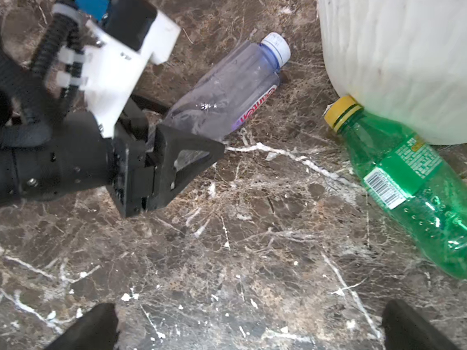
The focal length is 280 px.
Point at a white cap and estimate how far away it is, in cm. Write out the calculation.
Pixel: (273, 40)
Opposite edges: (268, 34), (288, 60)
Span in pixels = √((288 - 268)² + (60 - 34)²) = 33 px
Actual span ≈ 3.2 cm
Depth = focal length × actual span / span in pixels = 280 × 3.2 / 33 = 27.2 cm
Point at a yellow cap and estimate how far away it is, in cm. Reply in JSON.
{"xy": [345, 107], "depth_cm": 24.7}
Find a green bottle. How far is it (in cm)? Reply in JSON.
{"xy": [460, 230], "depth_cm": 20.0}
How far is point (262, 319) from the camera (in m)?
0.27
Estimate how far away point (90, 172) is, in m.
0.20
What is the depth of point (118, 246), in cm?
32.3
